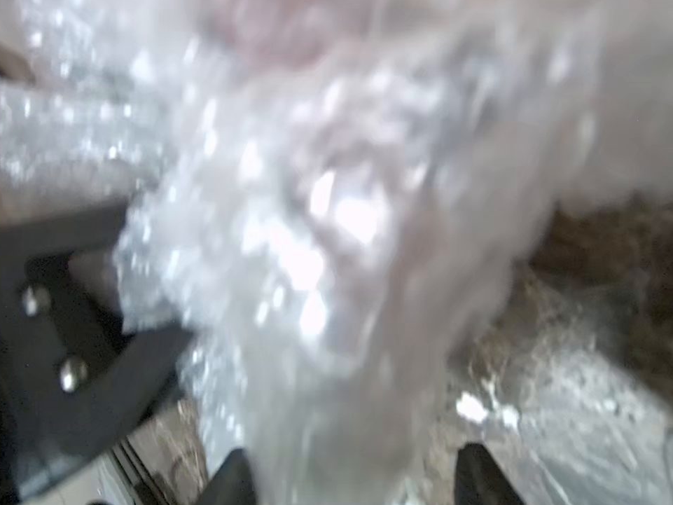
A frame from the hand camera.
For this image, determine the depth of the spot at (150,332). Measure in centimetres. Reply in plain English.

It's roughly 13.6 centimetres from the lens.

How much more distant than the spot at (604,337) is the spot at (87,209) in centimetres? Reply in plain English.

Looks like 3.1 centimetres.

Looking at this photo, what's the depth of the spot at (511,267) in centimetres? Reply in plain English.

Estimated at 11.9 centimetres.

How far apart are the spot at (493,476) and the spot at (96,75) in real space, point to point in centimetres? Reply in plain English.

Just about 12.0 centimetres.

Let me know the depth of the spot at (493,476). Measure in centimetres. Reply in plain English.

I'd say 8.4 centimetres.

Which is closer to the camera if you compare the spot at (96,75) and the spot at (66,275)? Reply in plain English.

That would be the spot at (96,75).

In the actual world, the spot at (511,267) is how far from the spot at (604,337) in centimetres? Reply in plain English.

approx 2.5 centimetres

